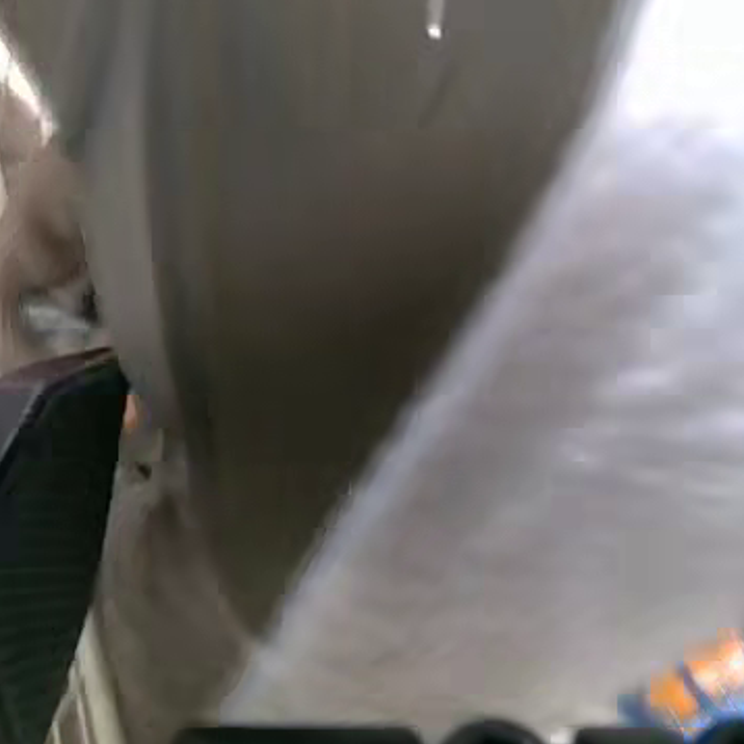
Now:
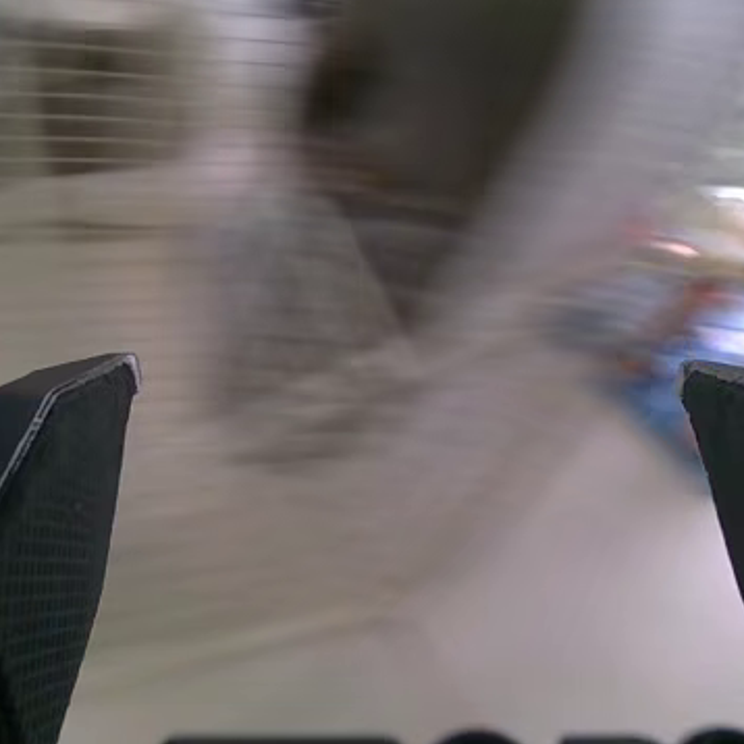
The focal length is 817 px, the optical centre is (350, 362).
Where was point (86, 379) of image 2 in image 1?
on the gripper
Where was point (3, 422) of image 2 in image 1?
on the gripper
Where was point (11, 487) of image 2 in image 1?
on the gripper
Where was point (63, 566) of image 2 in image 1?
on the gripper
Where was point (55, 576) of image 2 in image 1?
on the gripper
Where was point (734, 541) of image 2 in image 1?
on the gripper
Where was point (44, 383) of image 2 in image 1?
on the gripper
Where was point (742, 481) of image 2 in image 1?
on the gripper
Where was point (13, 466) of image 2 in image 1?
on the gripper
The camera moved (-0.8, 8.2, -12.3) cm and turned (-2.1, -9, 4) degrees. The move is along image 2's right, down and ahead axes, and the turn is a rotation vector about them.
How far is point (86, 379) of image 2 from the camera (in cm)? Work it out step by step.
Match in image 1: it moves with the camera, so can't triangulate
Depth ≈ 8.5 cm
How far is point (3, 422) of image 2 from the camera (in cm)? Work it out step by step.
Match in image 1: it moves with the camera, so can't triangulate
Depth ≈ 7.3 cm
